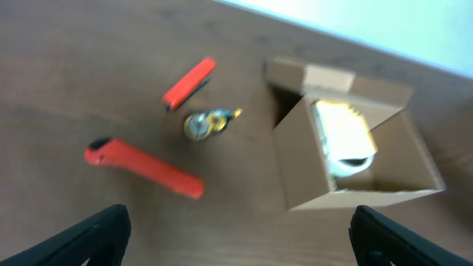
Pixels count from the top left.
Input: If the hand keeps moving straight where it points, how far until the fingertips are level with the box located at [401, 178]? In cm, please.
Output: 23.4
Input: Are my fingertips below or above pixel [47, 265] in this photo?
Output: above
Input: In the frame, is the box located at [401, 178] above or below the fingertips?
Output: above
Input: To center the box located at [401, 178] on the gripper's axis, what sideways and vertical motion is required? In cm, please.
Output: 25.6 to the right, then 15.5 down
